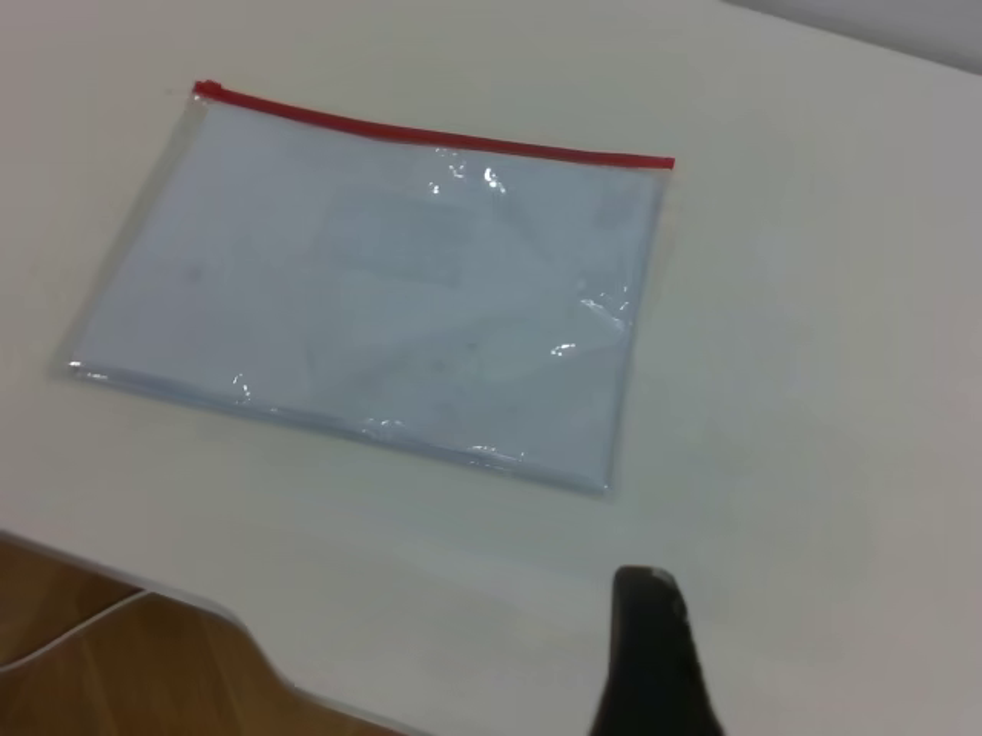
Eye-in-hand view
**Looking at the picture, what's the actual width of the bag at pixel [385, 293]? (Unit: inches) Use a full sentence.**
Side to side, the width of the bag at pixel [385, 293] is about 12.3 in.

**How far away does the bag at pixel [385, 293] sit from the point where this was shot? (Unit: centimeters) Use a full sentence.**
The camera sees the bag at pixel [385, 293] at a depth of 55.5 cm.

